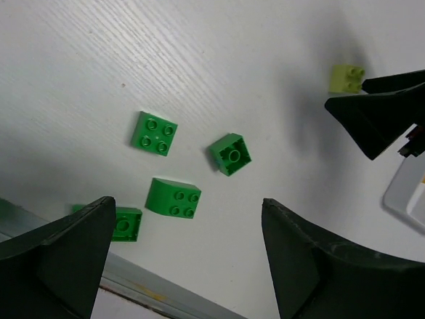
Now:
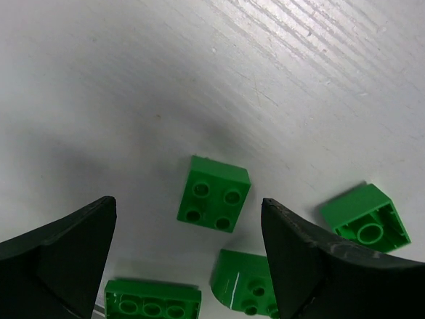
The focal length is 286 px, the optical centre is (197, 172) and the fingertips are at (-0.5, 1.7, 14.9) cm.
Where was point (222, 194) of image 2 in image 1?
[164, 128]
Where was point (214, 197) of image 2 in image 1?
[159, 130]
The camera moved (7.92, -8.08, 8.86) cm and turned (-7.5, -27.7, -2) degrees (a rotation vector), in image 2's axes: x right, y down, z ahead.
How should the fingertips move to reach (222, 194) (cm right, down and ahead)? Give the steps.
In image 1: (164, 128)
Lens distortion: small
With the camera's turn undone = (164, 128) rotated by (7.5, 27.7, 2) degrees = (311, 85)
Disparity in y = 85 - 194 = -109 px
Pixels from centre = 85 - 172 = -87 px
Depth = (focal length * move down - pixels from centre * move ahead) / disparity = (286 * (-8.08) - (-87) * 8.86) / (-109) = (-2310.88 - (-770.82)) / (-109) = -1540.06 / (-109) = 14.1 cm
Right of the camera = (x - centre x) * depth / focal length = (222 - 197) * 14.1 / 286 = 1.2 cm
Down from the camera = (y - centre y) * depth / focal length = (194 - 172) * 14.1 / 286 = 1.1 cm
Offset = (right, down, depth) - fingertips = (1.2, 1.1, 14.1) - (-0.5, 1.7, 14.9) = (1.7, -0.6, -0.8) cm
Would the fingertips close on that exact spot? maybe
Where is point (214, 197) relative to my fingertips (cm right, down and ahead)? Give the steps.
In image 1: (159, 130)
Lens distortion: small
With the camera's turn undone = (159, 130) rotated by (7.5, 27.7, 2) degrees = (305, 88)
Disparity in y = 88 - 197 = -109 px
Pixels from centre = 88 - 172 = -84 px
Depth = (focal length * move down - pixels from centre * move ahead) / disparity = (286 * (-8.08) - (-84) * 8.86) / (-109) = (-2310.88 - (-744.24)) / (-109) = -1566.64 / (-109) = 14.4 cm
Right of the camera = (x - centre x) * depth / focal length = (214 - 197) * 14.4 / 286 = 0.9 cm
Down from the camera = (y - centre y) * depth / focal length = (197 - 172) * 14.4 / 286 = 1.3 cm
Offset = (right, down, depth) - fingertips = (0.9, 1.3, 14.4) - (-0.5, 1.7, 14.9) = (1.4, -0.4, -0.5) cm
Would the fingertips close on that exact spot? yes
